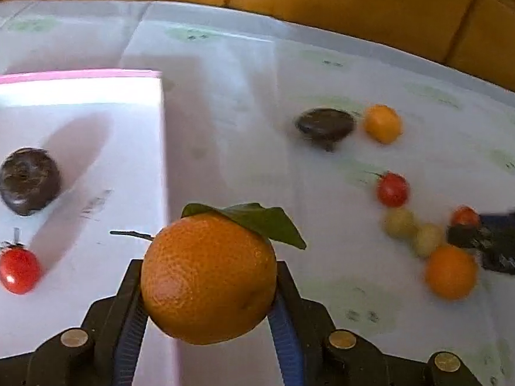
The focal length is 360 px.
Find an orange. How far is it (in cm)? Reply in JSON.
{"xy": [207, 272], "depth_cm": 8.7}
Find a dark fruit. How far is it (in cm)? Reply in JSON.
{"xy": [28, 177], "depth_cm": 20.3}
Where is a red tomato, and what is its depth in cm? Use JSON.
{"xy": [392, 190], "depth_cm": 25.4}
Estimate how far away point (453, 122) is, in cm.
37.0
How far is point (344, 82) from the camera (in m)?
0.379
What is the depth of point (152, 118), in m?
0.285
